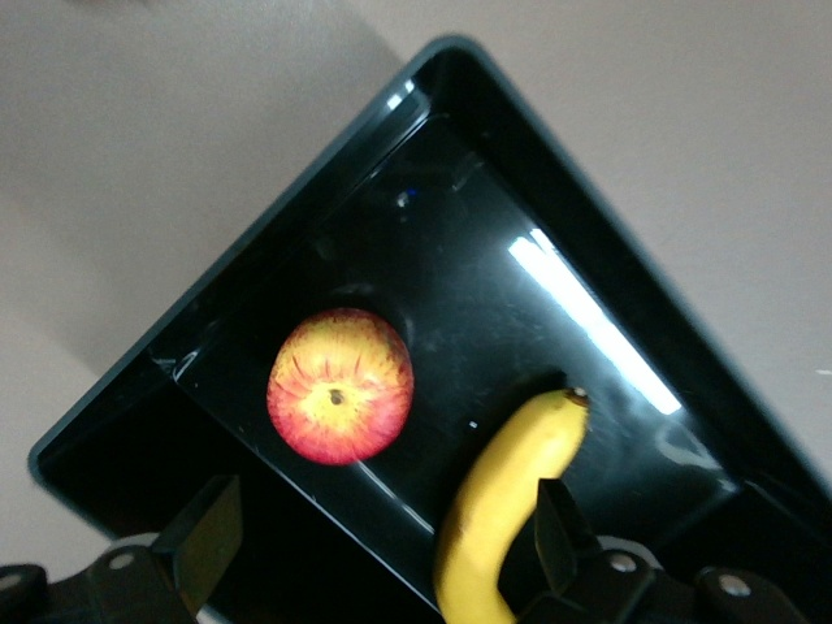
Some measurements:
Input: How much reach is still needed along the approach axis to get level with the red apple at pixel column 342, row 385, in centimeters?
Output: Approx. 5.9 cm.
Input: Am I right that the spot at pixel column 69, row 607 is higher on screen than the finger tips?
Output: Nope.
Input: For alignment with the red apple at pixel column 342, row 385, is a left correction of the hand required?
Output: Yep.
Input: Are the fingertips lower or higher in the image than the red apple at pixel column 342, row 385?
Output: Lower.
